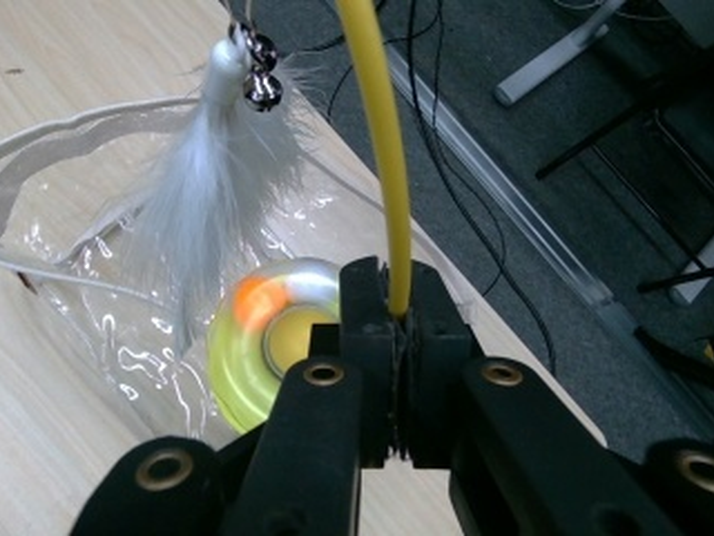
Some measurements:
Assess if point (x=445, y=380) is at a larger distance from the camera than point (x=315, y=222).
1) Yes
2) No
-> 2
Which one is more distant from the lens: point (x=688, y=253) or point (x=503, y=52)?
1) point (x=688, y=253)
2) point (x=503, y=52)
-> 2
Which is nearest the camera out of point (x=630, y=338) and point (x=683, y=54)?
1) point (x=683, y=54)
2) point (x=630, y=338)
-> 2
